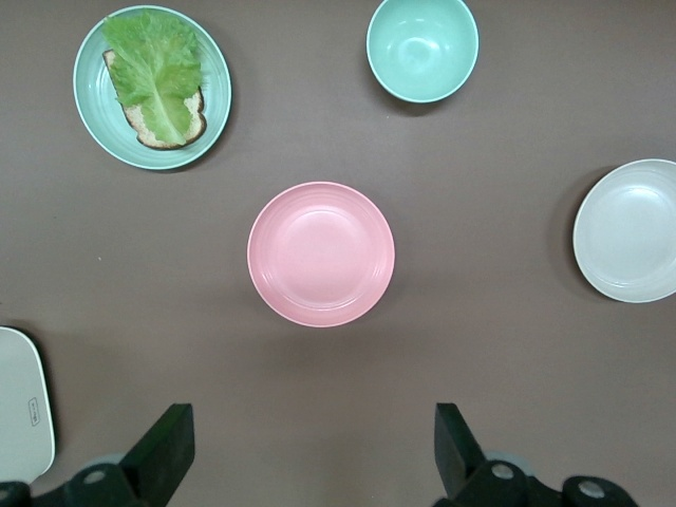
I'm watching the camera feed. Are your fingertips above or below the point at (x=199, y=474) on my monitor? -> In the shot, the fingertips are above the point at (x=199, y=474).
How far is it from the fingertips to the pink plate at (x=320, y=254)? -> I estimate 0.414 m.
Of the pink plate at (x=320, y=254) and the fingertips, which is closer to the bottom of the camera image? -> The fingertips are closer to the bottom edge than the pink plate at (x=320, y=254).
